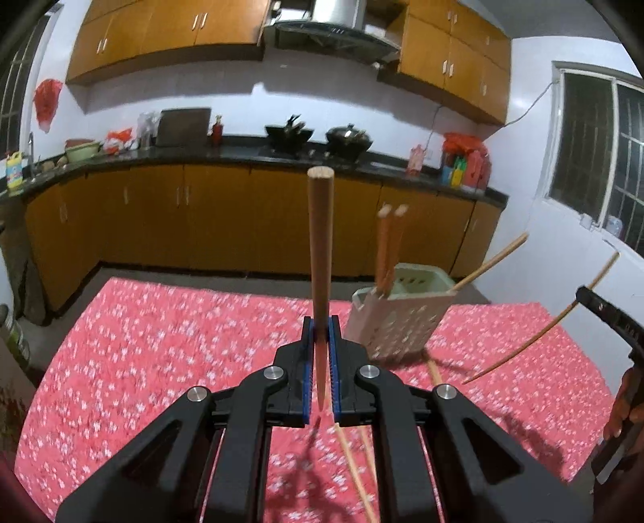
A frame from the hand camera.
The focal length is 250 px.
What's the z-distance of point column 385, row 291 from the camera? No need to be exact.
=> 25 cm
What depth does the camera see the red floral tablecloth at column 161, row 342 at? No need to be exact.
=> 30 cm
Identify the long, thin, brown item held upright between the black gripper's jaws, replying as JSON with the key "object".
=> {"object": "wooden chopstick"}
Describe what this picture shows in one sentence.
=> A black gripper holds a wooden chopstick upright over a table with a red and white patterned cloth, with a light perforated basket and more chopsticks nearby, in a kitchen with brown wooden cabinets.
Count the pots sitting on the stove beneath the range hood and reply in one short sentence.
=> There are two pots on the stove.
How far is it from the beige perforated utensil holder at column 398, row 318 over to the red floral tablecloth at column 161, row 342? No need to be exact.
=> 33 cm
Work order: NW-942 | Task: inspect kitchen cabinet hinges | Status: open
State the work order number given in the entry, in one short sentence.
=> The work order number is NW-942.
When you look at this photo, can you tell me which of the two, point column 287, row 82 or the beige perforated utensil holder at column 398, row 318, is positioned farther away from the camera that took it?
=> Point column 287, row 82
